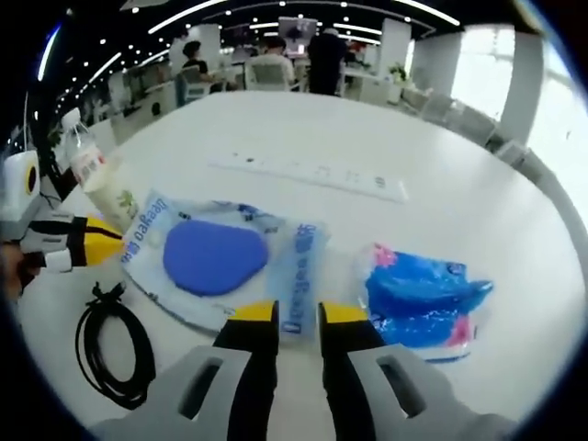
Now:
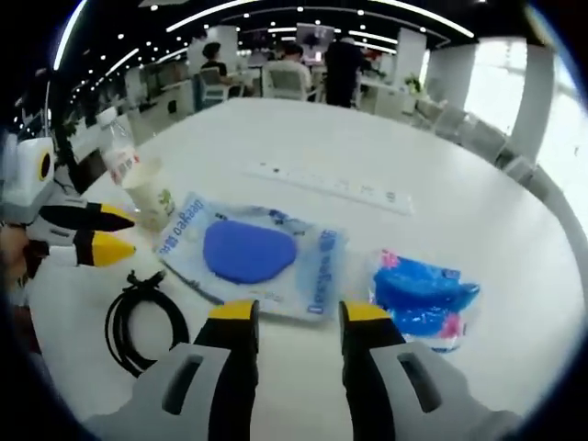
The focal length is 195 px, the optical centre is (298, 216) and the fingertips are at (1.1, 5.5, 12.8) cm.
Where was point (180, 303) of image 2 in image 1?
[143, 318]
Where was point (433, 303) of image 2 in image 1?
[439, 307]
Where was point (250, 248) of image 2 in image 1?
[213, 252]
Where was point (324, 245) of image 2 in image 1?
[301, 244]
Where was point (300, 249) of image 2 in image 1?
[272, 250]
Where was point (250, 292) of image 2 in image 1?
[213, 305]
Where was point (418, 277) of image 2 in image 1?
[419, 276]
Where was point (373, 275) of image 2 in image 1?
[365, 281]
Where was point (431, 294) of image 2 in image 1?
[437, 298]
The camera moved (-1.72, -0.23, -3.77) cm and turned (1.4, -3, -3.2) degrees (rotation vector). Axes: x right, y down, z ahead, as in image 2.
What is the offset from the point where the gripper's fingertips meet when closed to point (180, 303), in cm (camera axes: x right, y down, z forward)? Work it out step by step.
In image 1: (143, 318)
Lens distortion: too large to triangulate
Depth by eye ≈ 16.0 cm
Right of the camera ≈ -12.1 cm
Down from the camera ≈ 8.9 cm
Offset = (right, down, depth) − fingertips = (-12.1, 8.9, 16.0) − (1.1, 5.5, 12.8) = (-13.2, 3.4, 3.2) cm
Between the fingers? no
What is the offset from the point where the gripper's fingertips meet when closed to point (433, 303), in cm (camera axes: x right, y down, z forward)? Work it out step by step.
In image 1: (439, 307)
Lens distortion: too large to triangulate
Depth by eye ≈ 14.4 cm
Right of the camera ≈ 13.3 cm
Down from the camera ≈ 8.6 cm
Offset = (right, down, depth) − fingertips = (13.3, 8.6, 14.4) − (1.1, 5.5, 12.8) = (12.2, 3.1, 1.6) cm
Between the fingers? no
